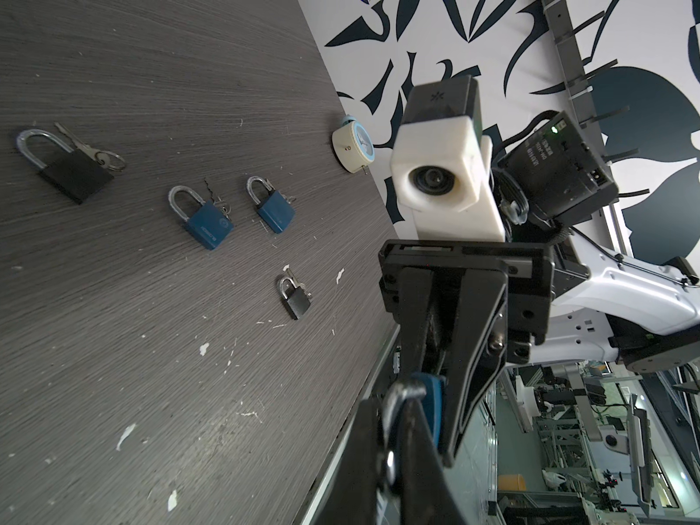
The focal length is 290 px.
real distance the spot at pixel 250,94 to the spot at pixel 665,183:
0.767 metres.
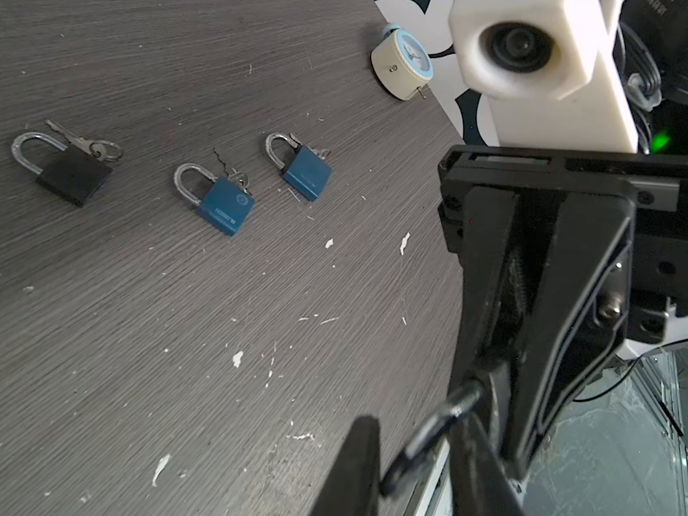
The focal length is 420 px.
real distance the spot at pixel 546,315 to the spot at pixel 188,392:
0.263 metres.
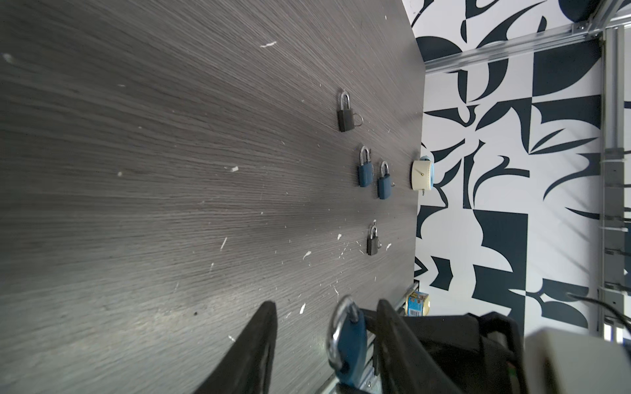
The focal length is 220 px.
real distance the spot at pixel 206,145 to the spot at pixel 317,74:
0.168 metres.
